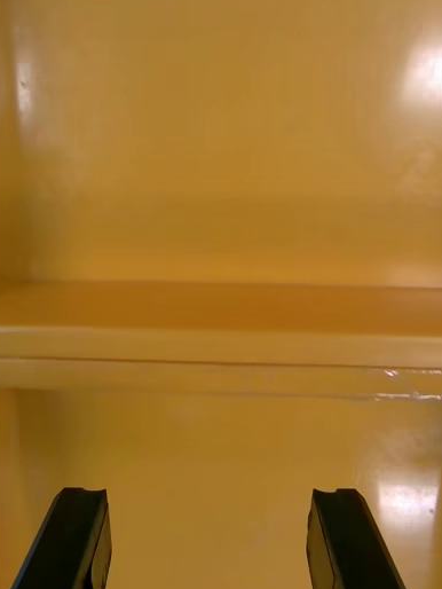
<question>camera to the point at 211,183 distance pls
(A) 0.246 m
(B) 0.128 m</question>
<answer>(A) 0.246 m</answer>
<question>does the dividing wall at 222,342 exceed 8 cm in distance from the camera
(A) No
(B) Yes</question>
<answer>(B) Yes</answer>
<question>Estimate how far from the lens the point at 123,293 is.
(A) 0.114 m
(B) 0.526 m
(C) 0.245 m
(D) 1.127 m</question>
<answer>(C) 0.245 m</answer>
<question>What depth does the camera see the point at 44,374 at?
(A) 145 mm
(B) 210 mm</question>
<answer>(B) 210 mm</answer>
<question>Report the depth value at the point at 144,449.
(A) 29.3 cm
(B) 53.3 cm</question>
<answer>(A) 29.3 cm</answer>
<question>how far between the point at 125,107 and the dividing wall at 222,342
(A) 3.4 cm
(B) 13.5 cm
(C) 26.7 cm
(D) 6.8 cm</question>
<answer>(B) 13.5 cm</answer>
